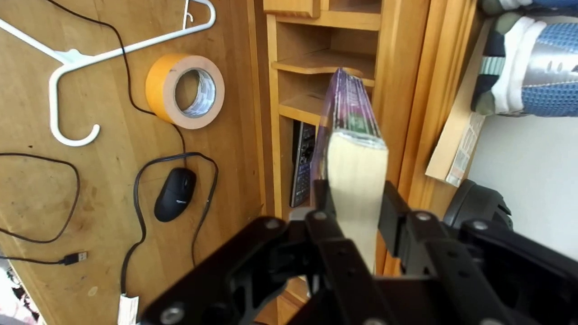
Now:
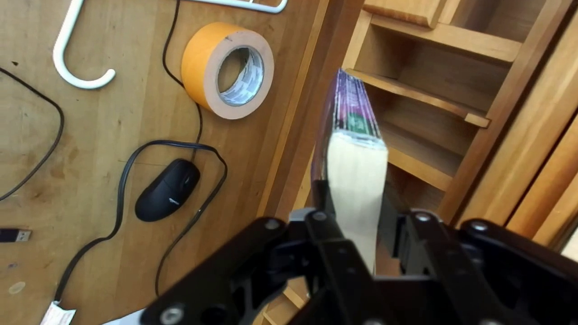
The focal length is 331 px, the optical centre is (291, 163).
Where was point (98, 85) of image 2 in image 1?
[91, 138]
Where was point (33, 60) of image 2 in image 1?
[41, 139]
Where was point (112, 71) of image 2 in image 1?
[97, 125]
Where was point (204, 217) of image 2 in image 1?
[214, 204]
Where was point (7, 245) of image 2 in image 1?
[75, 265]
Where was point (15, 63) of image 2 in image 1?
[30, 146]
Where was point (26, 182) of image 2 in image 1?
[70, 220]
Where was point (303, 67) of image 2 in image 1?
[252, 58]
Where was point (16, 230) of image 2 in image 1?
[76, 254]
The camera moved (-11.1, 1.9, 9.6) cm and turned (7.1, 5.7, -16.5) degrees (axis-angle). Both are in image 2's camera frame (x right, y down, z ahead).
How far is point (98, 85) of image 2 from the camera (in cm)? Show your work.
Same point in image 1: (91, 138)
Lens distortion: small
Corrected for the turn = (91, 138) rotated by (-7.1, -5.7, 16.5) degrees = (57, 115)
Disparity in x = 57 - 98 = -41 px
Pixels from centre = 57 - 291 = -234 px
Depth = (focal length * move right - pixels from centre * move ahead) / disparity = (331 * (-11.1) - (-234) * 9.6) / (-41) = (-3674.1 - (-2246.4)) / (-41) = -1427.7 / (-41) = 34.8 cm
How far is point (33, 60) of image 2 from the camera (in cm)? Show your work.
Same point in image 1: (41, 139)
Lens distortion: small
Corrected for the turn = (41, 139) rotated by (-7.1, -5.7, 16.5) degrees = (3, 100)
Disparity in y = 100 - 60 = 40 px
Pixels from centre = 100 - 163 = -63 px
Depth = (focal length * move down - pixels from centre * move ahead) / disparity = (331 * 1.9 - (-63) * 9.6) / 40 = (628.9 - (-604.8)) / 40 = 1233.7 / 40 = 30.8 cm
